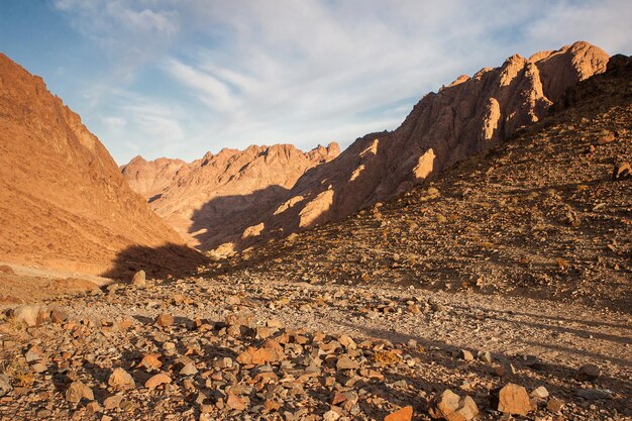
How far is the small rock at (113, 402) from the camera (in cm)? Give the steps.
Edge pixels: (103, 403), (123, 397)
Actual size ≈ 31.6 cm
Size in the image = √((123 - 103)² + (403 - 397)²) = 21 px
Focal length ≈ 390 px
Distance = focal length × actual size / size in the image = 390 × 31.6 / 21 = 586.9 cm
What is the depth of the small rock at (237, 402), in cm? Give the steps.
Edge pixels: (226, 405), (246, 405)
Actual size ≈ 30.5 cm
Size in the image = 246 - 226 = 20 px
Distance = focal length × actual size / size in the image = 390 × 30.5 / 20 = 594.8 cm
